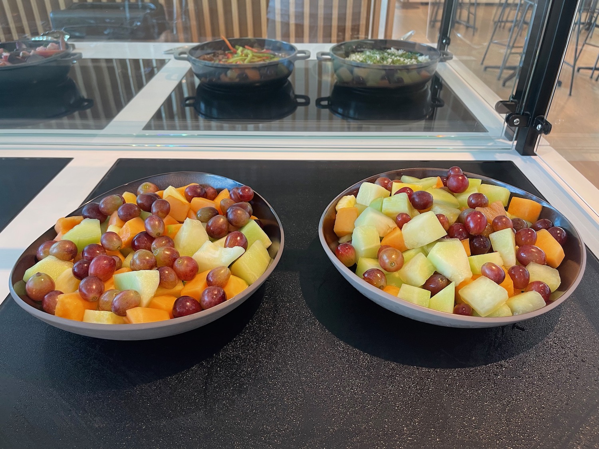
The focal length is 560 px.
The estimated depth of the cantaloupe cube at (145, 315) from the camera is 602 mm.
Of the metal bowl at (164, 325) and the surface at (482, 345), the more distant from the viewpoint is the surface at (482, 345).
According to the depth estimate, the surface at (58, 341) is 688 mm from the camera.
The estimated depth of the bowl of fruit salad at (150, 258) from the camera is 654 mm.
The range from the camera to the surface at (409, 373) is 650 mm.
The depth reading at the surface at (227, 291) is 646 mm.
